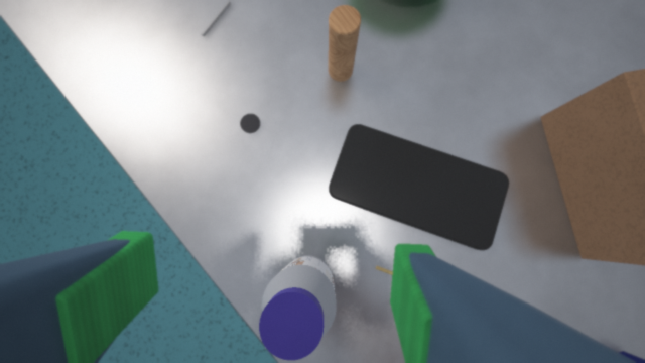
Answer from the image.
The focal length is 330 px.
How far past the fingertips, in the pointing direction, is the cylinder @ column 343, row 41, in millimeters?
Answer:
178 mm
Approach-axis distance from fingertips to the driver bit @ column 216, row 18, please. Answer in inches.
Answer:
10.2 in
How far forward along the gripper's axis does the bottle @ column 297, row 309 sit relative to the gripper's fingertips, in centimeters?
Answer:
4.5 cm
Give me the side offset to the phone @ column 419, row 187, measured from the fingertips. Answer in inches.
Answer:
3.6 in to the right
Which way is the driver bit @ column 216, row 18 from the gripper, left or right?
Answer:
left
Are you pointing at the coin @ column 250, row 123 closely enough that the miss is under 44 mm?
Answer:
no
